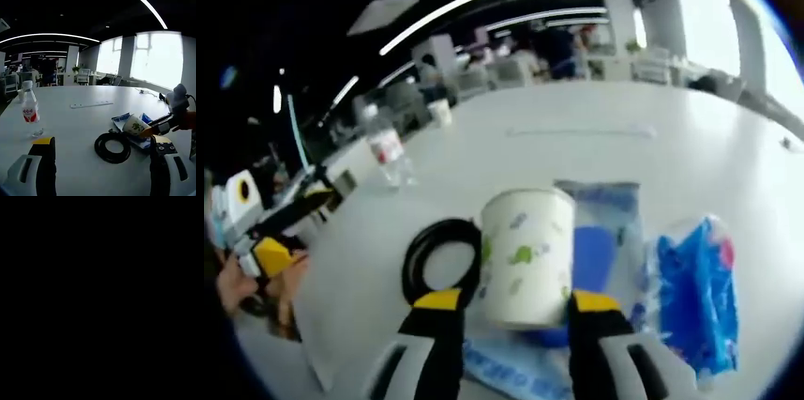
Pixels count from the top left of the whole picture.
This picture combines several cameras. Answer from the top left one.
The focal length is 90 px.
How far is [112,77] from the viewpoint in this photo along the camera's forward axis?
2738mm

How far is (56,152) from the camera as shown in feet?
0.60

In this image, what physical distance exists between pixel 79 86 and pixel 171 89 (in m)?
2.14

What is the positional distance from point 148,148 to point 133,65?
2903mm

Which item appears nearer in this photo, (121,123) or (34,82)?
(121,123)

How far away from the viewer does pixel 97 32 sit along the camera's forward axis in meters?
3.18

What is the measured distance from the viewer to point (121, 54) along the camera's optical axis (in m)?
2.98

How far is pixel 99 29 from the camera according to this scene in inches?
115.60

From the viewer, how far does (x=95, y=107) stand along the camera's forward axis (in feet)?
1.65

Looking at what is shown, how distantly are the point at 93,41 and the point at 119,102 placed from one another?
4.82m

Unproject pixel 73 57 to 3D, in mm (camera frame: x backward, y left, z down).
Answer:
(-5038, 1593, -2688)

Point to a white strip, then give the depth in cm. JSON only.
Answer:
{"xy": [91, 104], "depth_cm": 53.1}

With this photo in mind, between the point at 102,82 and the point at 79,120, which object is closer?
the point at 79,120

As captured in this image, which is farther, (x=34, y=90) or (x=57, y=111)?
(x=34, y=90)

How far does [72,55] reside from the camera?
4993mm

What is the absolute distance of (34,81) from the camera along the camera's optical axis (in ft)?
6.02

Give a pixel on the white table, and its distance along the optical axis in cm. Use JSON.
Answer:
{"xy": [83, 122], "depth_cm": 34.2}

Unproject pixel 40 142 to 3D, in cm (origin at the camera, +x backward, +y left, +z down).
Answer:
(-7.6, 7.0, 5.2)

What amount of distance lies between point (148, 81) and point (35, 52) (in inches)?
255.57

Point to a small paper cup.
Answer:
[21, 95]

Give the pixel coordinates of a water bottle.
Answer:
(29, 108)

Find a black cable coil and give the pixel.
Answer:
(112, 147)
